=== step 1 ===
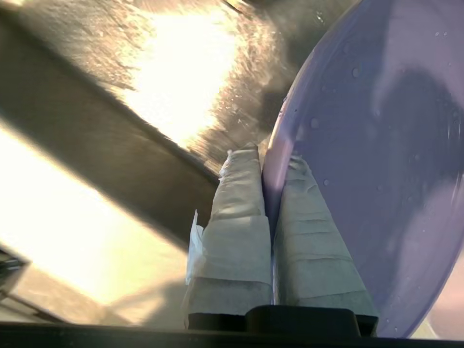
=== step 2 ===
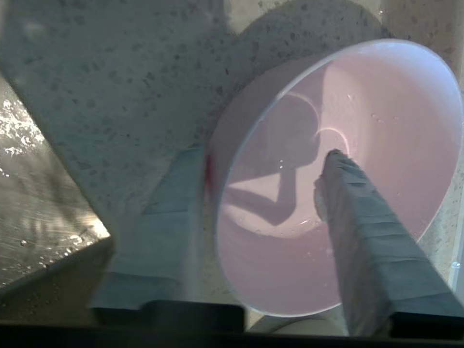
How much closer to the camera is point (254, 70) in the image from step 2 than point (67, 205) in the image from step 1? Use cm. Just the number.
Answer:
13.8
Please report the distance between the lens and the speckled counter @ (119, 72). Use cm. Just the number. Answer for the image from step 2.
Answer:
12.2
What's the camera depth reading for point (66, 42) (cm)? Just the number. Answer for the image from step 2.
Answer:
11.1
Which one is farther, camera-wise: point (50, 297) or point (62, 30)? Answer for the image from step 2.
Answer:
point (50, 297)
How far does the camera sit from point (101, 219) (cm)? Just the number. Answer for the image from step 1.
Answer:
28.4
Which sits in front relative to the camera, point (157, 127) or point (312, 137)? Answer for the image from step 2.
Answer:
point (157, 127)
